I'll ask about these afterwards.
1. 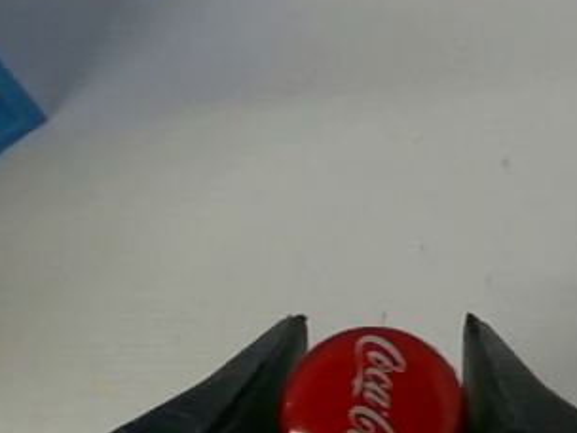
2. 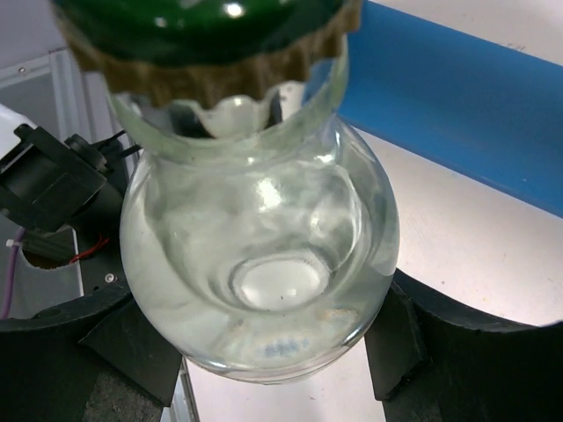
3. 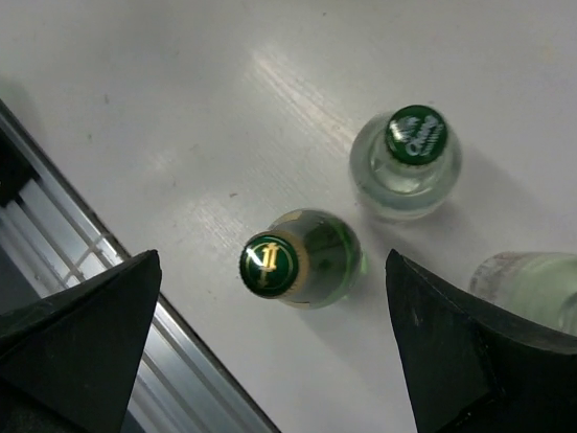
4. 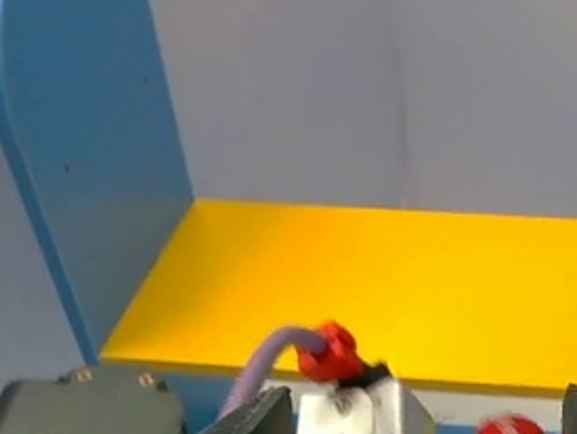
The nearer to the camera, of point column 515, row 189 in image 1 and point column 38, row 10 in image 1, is point column 515, row 189 in image 1.
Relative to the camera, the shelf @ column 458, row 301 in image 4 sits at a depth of 59.5 centimetres.
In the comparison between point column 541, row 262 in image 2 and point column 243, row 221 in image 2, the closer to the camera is point column 243, row 221 in image 2.
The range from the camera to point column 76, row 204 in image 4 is 57.0 centimetres.
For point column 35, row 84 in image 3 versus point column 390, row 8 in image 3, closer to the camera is point column 390, row 8 in image 3.
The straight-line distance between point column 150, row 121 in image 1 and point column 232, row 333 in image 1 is 15.2 centimetres.
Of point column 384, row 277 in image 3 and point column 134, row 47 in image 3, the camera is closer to point column 384, row 277 in image 3.
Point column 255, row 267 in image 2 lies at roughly 7.5 centimetres from the camera.
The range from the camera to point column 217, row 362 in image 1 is 40.4 centimetres.
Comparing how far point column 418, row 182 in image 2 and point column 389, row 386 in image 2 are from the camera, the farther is point column 418, row 182 in image 2.
